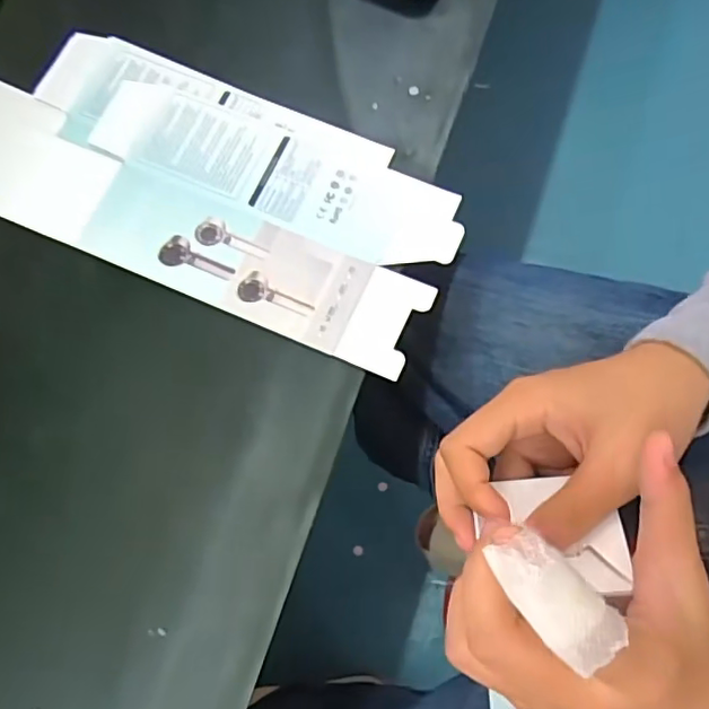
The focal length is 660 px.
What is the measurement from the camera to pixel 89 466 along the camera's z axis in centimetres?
34.7

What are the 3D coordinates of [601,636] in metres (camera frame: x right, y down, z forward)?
(0.068, 0.078, 0.174)

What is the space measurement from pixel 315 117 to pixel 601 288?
0.262 m

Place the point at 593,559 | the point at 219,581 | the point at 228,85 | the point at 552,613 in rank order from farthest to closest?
the point at 228,85, the point at 219,581, the point at 593,559, the point at 552,613

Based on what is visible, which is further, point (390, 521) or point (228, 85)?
point (390, 521)

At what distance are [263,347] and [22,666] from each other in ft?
0.644

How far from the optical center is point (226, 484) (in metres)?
0.344

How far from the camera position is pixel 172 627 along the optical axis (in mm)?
322

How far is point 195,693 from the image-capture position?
1.017 ft

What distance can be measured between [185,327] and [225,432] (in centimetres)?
6.2

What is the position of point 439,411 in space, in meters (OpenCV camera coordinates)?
(0.073, 0.049, 0.553)

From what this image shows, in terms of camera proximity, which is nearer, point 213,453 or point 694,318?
point 694,318

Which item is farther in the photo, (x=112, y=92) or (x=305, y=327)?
(x=112, y=92)

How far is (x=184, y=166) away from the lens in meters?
0.398

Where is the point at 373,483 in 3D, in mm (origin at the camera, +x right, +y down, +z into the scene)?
(30, 208, 1043)

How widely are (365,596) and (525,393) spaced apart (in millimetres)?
820

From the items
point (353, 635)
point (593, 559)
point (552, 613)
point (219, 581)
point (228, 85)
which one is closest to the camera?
point (552, 613)

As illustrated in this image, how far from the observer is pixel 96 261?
38.4cm

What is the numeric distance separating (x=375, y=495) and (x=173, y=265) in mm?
731

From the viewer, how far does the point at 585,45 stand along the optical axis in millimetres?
1486

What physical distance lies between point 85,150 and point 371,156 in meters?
0.169

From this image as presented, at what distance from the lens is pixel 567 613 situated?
0.566 feet

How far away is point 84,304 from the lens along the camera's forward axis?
0.374m
